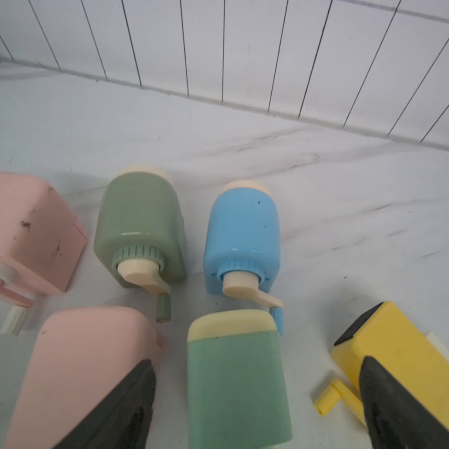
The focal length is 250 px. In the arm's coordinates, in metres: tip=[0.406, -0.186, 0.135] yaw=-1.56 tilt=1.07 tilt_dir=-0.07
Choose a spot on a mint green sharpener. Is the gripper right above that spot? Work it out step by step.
Mint green sharpener: pixel (237, 381)
Where the gripper would land: (235, 378)
Offset right in the picture ~ 0.000 m
Offset up in the picture ~ -0.001 m
Picture right, in the arm's axes = (cos(yaw), sin(yaw)) = (cos(-1.56), sin(-1.56)) = (0.011, -1.000)
Picture up, in the arm's axes = (-sin(yaw), cos(yaw)) = (1.000, 0.011)
Move = offset right * picture right + offset up * picture up = 0.000 * (0.011, -1.000) + (-0.001) * (1.000, 0.011) = (-0.001, 0.000) m
New position = tip + move = (0.406, -0.186) + (-0.001, 0.000) = (0.405, -0.186) m
Distance to move = sqrt((-0.001)**2 + 0.000**2) = 0.001 m
Lined up (within 0.02 m)? 0.001 < 0.02, so yes
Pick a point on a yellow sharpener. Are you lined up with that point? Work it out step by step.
Yellow sharpener: pixel (408, 364)
Where the gripper would land: (235, 378)
Offset right in the picture ~ 0.120 m
Offset up in the picture ~ 0.011 m
Picture right, in the arm's axes = (cos(yaw), sin(yaw)) = (cos(-1.56), sin(-1.56)) = (0.011, -1.000)
Picture up, in the arm's axes = (-sin(yaw), cos(yaw)) = (1.000, 0.011)
Move = offset right * picture right + offset up * picture up = 0.120 * (0.011, -1.000) + 0.011 * (1.000, 0.011) = (0.012, -0.120) m
New position = tip + move = (0.406, -0.186) + (0.012, -0.120) = (0.418, -0.306) m
Distance to move = sqrt(0.012**2 + (-0.120)**2) = 0.121 m
Lined up (within 0.02 m)? 0.121 >= 0.02, so no
